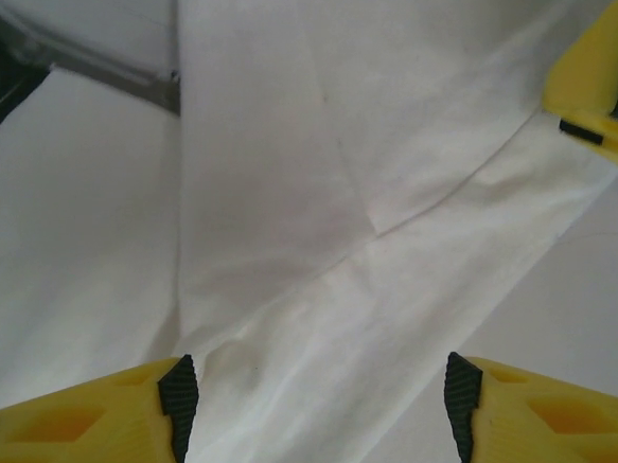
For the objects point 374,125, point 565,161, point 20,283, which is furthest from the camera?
point 565,161

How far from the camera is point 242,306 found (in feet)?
0.494

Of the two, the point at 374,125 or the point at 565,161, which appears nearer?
the point at 374,125

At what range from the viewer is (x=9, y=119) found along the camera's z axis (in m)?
0.123

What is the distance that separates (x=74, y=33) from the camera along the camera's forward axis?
0.126 m

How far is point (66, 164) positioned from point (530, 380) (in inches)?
5.37

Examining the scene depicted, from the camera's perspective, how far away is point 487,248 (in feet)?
0.588

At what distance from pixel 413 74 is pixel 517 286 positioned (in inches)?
4.13

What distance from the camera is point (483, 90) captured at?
0.170 m

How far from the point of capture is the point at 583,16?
0.591 ft

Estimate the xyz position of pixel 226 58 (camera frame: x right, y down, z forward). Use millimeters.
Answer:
(-28, -58, 139)

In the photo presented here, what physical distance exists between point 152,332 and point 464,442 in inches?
4.06

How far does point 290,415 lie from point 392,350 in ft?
0.157

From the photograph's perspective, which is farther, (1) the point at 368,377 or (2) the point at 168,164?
(1) the point at 368,377

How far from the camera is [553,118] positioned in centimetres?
18.1

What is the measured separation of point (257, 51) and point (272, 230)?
62mm

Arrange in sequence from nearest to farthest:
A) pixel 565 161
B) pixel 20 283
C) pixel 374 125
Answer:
pixel 20 283 < pixel 374 125 < pixel 565 161

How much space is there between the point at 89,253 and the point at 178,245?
0.090ft

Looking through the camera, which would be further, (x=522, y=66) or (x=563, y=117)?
(x=522, y=66)

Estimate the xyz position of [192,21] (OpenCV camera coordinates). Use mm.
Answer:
(-38, -69, 135)

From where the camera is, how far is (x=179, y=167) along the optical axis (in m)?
0.139

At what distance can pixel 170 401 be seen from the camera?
0.081 metres

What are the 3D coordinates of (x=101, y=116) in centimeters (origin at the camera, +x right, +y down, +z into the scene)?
(-6.5, -3.6, 13.0)
